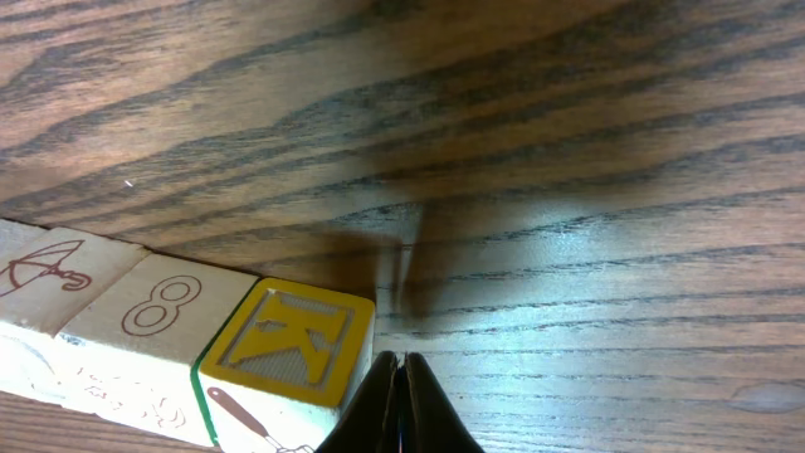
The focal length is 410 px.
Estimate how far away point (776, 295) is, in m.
0.078
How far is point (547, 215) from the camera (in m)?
0.078
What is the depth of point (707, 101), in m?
0.062
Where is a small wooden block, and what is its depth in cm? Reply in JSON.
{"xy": [135, 340], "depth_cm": 8.4}
